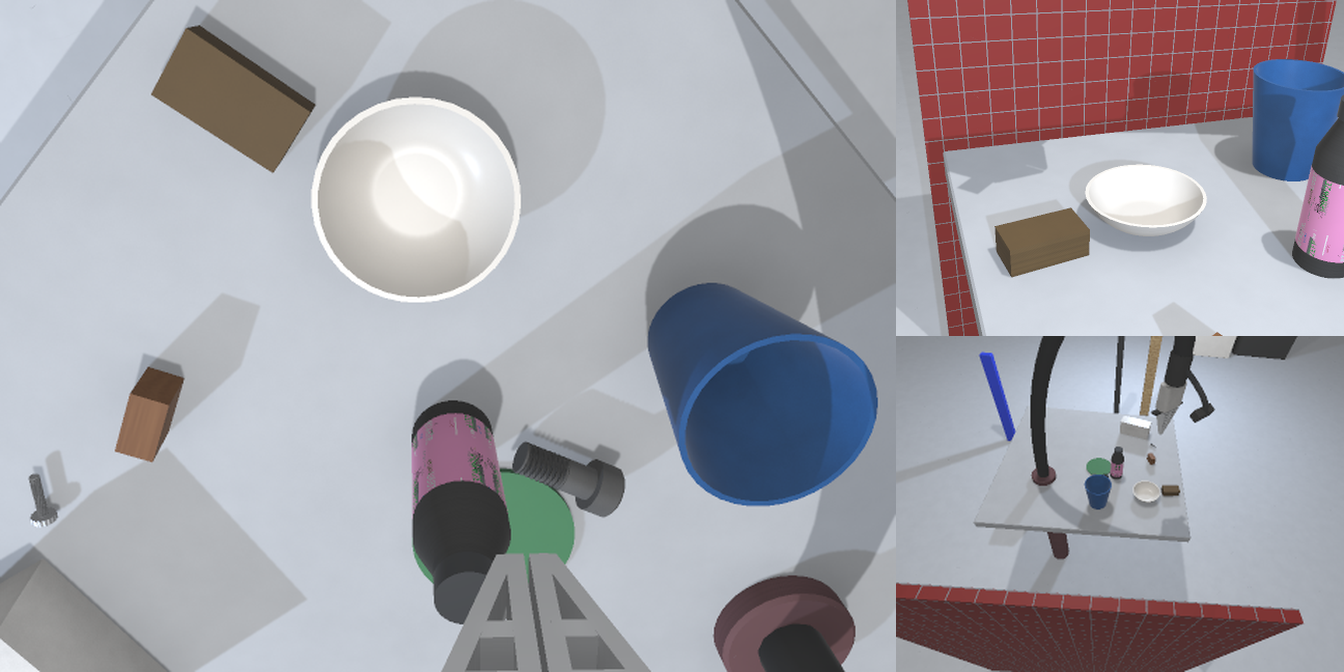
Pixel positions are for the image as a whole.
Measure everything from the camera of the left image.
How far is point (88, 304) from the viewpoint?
414 mm

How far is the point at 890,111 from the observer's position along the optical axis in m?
1.009

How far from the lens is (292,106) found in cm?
35.4

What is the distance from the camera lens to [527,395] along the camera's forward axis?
0.450m

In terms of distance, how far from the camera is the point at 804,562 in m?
0.512

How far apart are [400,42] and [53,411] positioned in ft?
0.927

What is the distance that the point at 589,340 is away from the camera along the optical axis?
1.434 ft

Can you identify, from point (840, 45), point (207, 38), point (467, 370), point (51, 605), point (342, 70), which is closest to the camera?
point (207, 38)

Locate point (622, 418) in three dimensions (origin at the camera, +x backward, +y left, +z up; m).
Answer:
(-0.460, -0.105, -0.050)

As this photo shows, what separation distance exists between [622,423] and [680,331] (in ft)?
0.304

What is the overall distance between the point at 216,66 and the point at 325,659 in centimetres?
39.0

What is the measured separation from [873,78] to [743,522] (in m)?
0.758

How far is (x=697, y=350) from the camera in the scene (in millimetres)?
359

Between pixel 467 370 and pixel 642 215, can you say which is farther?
pixel 467 370

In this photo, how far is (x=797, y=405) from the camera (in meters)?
0.397

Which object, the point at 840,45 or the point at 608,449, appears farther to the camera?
the point at 840,45

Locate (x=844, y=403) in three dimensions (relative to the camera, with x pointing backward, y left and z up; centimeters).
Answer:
(-36.7, -18.8, -3.2)
